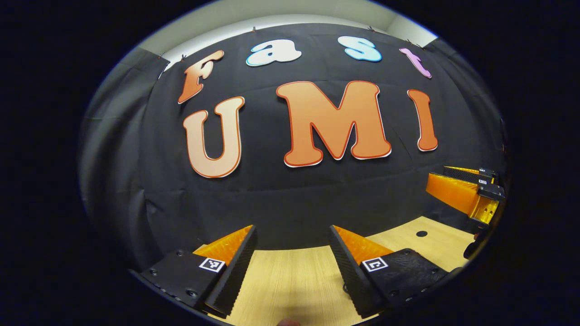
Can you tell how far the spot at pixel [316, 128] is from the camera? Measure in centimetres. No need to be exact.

39

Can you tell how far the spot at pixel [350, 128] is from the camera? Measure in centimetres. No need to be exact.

38

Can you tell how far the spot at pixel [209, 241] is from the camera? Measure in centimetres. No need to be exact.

48

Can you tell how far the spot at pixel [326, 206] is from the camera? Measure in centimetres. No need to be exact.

43

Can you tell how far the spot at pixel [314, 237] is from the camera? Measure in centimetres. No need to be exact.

45

